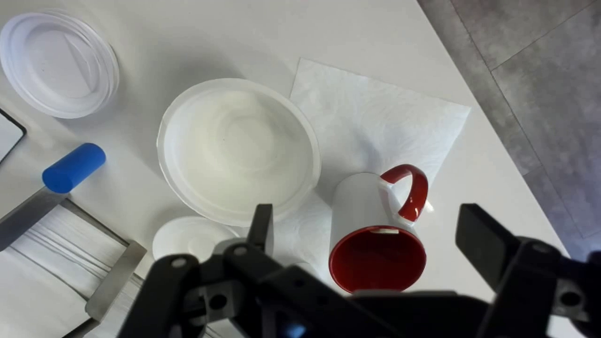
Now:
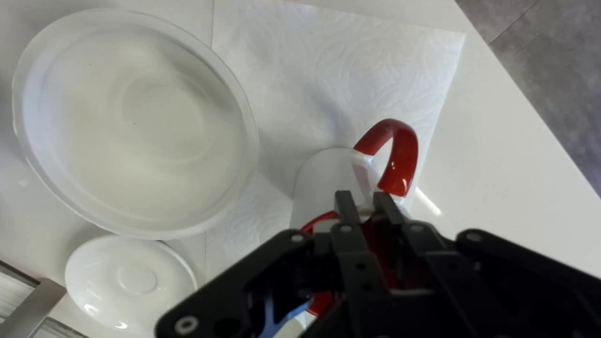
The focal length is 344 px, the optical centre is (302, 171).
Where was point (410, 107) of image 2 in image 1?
[425, 152]
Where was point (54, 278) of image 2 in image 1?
[139, 241]
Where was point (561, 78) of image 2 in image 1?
[560, 103]
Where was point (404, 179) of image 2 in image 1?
[416, 208]
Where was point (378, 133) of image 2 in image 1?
[400, 171]
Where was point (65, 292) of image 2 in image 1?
[147, 252]
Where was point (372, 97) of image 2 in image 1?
[398, 142]
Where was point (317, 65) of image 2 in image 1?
[363, 116]
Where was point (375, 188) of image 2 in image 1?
[396, 213]
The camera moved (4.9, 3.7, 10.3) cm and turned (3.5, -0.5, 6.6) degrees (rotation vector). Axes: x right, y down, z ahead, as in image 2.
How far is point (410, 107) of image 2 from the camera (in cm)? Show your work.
Same point in image 1: (425, 152)
Lens distortion: small
With the camera's turn undone = (425, 152) rotated by (-3.5, 0.5, -6.6) degrees = (426, 159)
Disparity in y = 159 - 107 = 52 px
Pixels from centre = 159 - 171 = -12 px
Depth = (focal length * move down - pixels from centre * move ahead) / disparity = (344 * 3.7 - (-12) * 10.3) / 52 = (1272.8 - (-123.6)) / 52 = 1396.4 / 52 = 26.9 cm
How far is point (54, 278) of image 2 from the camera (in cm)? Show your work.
Same point in image 1: (139, 241)
Lens distortion: small
With the camera's turn undone = (139, 241) rotated by (-3.5, 0.5, -6.6) degrees = (151, 281)
Disparity in x = 151 - 54 = 97 px
Pixels from centre = 151 - 302 = -151 px
Depth = (focal length * move right - pixels from centre * move ahead) / disparity = (344 * 4.9 - (-151) * 10.3) / 97 = (1685.6 - (-1555.3)) / 97 = 3240.9 / 97 = 33.4 cm
